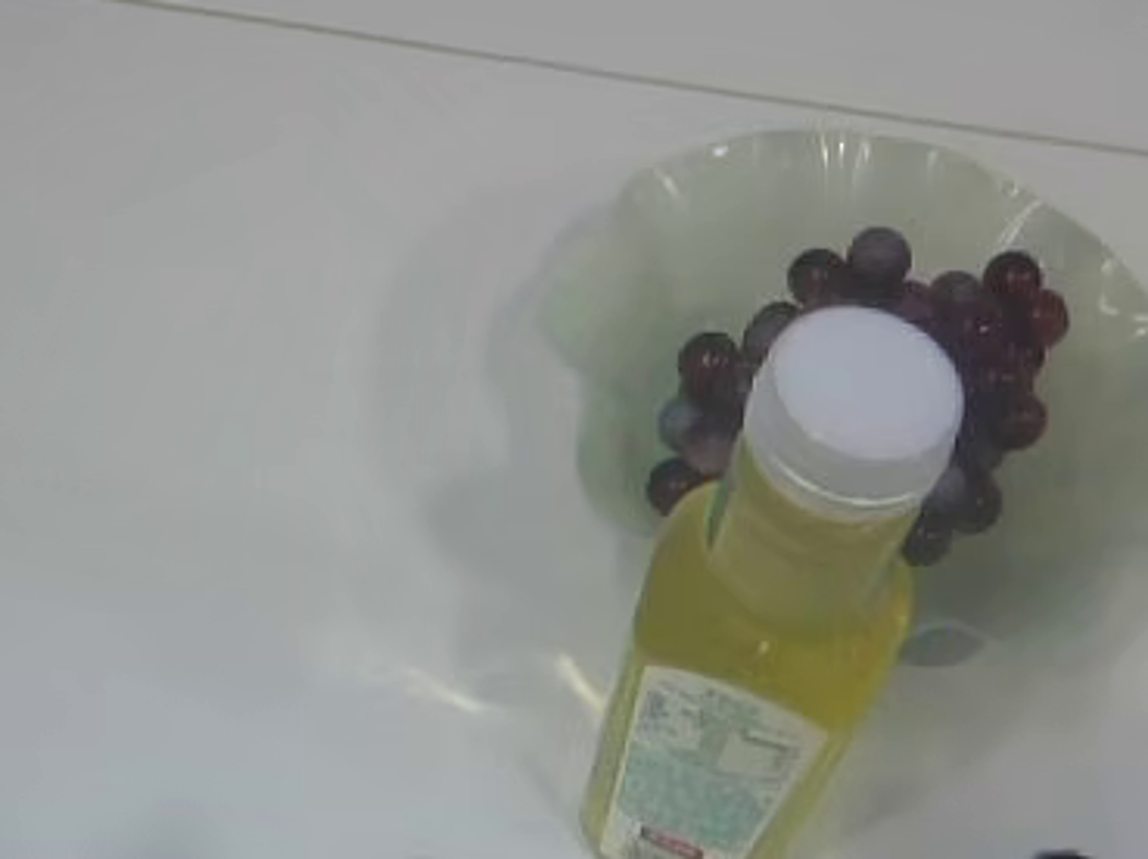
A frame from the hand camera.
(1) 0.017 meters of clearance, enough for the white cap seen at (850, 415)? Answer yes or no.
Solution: No.
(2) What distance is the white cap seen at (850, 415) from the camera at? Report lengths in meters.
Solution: 0.288
